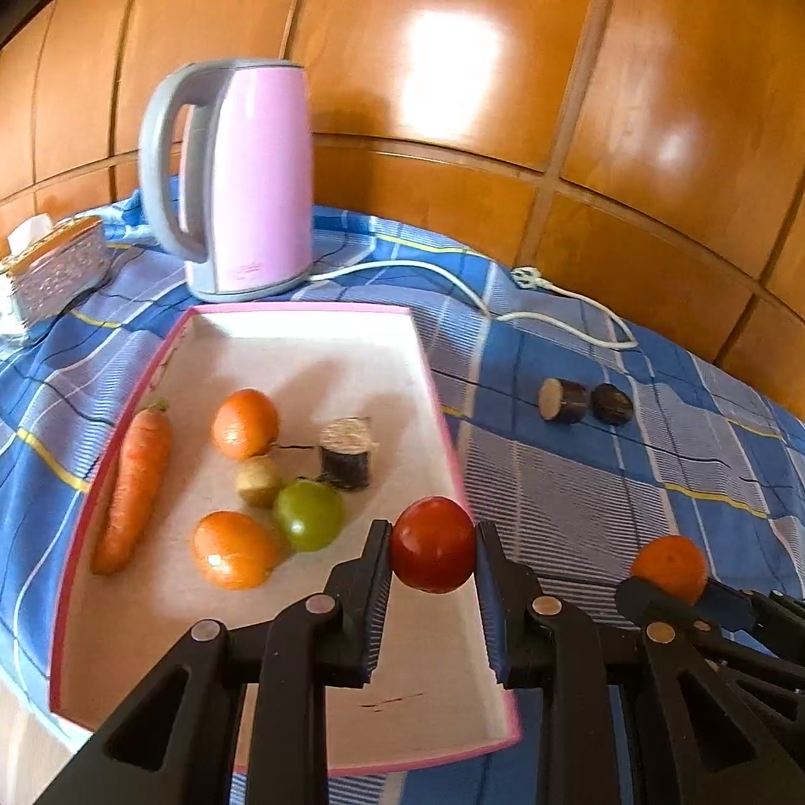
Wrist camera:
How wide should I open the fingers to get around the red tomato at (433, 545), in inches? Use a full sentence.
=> Edge to edge, the red tomato at (433, 545) spans 1.0 in.
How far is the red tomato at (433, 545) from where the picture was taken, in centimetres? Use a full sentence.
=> From the viewpoint of this photo, the red tomato at (433, 545) is 10.4 cm away.
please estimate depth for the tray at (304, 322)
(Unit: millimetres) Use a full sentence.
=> From the viewpoint of this photo, the tray at (304, 322) is 279 mm away.
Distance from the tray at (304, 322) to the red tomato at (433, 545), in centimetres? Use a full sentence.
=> Going straight from the red tomato at (433, 545) to the tray at (304, 322) covers 23.3 cm.
